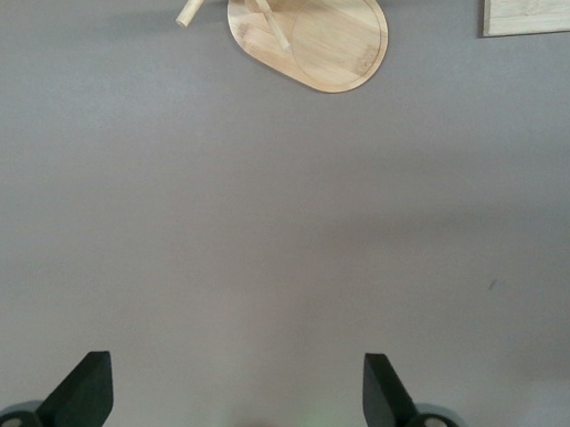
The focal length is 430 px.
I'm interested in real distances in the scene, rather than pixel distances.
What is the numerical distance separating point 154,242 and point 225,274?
0.391ft

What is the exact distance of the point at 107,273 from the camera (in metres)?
0.649

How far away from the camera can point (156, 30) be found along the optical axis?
574 millimetres

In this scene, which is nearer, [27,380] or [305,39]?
[305,39]

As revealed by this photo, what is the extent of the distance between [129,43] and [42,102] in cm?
15.2

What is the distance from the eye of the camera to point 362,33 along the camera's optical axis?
572 mm

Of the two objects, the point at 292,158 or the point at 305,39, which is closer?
the point at 305,39

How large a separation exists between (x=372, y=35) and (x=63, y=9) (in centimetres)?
41.9

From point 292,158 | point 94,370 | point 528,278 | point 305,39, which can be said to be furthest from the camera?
point 528,278

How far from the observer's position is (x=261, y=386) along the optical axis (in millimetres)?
699

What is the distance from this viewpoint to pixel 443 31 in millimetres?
584

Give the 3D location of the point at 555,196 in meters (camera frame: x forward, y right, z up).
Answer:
(0.638, 0.393, 0.024)

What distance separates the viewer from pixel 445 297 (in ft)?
2.198

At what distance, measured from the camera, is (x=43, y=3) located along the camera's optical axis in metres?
0.562

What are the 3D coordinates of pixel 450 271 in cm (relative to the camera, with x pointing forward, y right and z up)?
(66.1, 25.0, -8.9)

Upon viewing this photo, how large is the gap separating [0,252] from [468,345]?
29.49 inches

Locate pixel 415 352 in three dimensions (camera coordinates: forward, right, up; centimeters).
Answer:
(69.1, 20.8, -22.2)

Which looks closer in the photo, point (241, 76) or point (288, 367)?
point (241, 76)

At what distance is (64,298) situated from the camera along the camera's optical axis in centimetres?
65.7

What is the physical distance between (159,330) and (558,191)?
63.7 cm

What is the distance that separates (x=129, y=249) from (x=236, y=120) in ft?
0.834

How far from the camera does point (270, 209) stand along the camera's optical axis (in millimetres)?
632

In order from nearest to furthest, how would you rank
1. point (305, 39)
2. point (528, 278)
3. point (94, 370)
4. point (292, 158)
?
point (94, 370) < point (305, 39) < point (292, 158) < point (528, 278)
